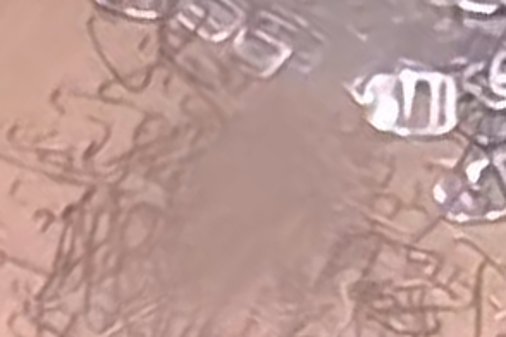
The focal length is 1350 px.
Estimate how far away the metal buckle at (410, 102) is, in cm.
57.4
